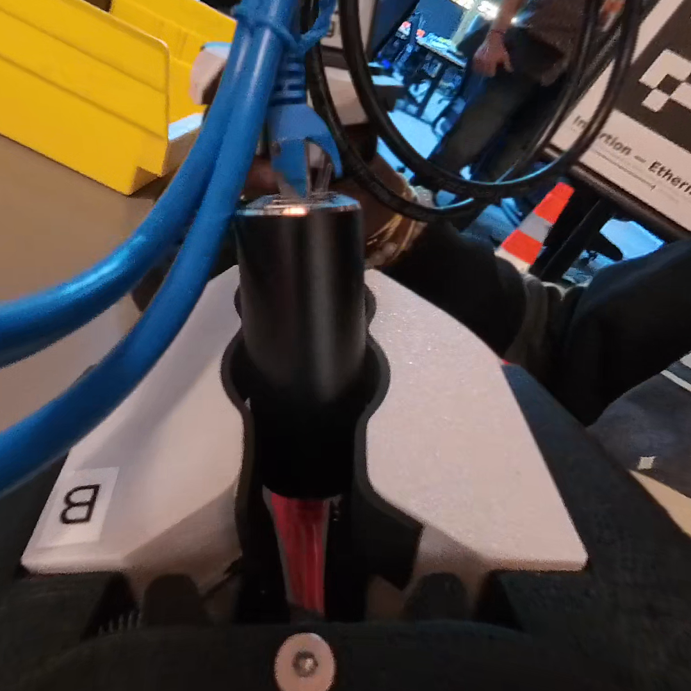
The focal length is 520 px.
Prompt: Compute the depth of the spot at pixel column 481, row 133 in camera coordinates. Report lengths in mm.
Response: 2393

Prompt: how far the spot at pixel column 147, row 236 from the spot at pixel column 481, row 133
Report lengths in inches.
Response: 103

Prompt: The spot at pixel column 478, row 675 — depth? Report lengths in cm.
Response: 5

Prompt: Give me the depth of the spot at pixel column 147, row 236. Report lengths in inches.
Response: 3

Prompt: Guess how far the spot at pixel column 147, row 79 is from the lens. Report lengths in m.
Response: 0.28

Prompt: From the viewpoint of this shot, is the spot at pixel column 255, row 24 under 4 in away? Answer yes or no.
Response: Yes

